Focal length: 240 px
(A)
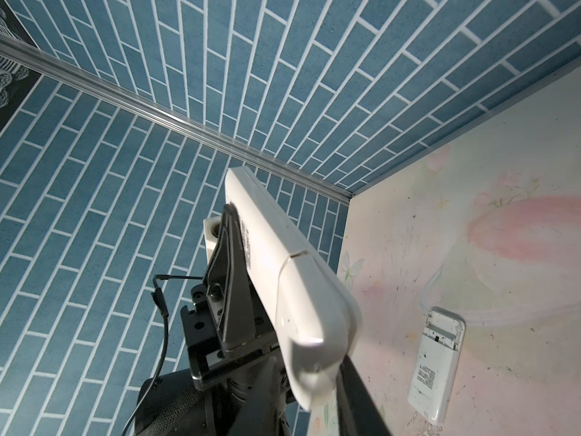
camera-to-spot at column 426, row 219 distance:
43.9 cm.
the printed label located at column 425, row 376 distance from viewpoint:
32.2 cm.
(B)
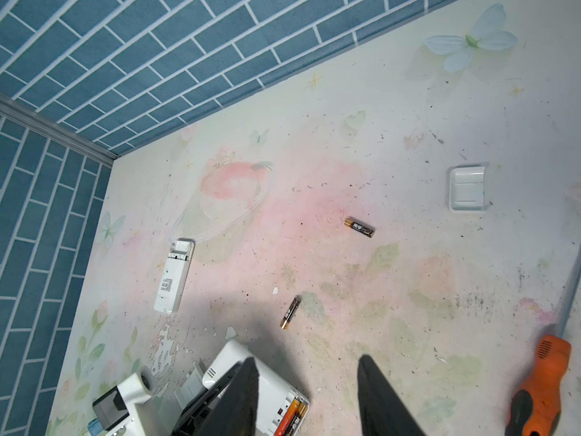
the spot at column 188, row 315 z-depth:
44.8 cm.
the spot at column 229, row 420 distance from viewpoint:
6.4 cm.
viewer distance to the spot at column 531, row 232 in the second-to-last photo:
27.8 cm.
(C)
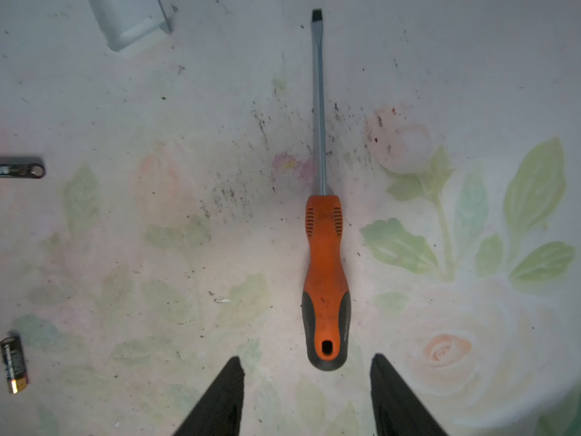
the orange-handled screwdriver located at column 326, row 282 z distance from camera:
14.2 cm.
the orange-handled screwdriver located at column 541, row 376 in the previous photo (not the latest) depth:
20.3 cm.
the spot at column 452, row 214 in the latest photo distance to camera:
14.9 cm.
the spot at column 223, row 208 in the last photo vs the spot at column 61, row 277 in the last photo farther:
The spot at column 61, row 277 in the last photo.
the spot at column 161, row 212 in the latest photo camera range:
18.0 cm.
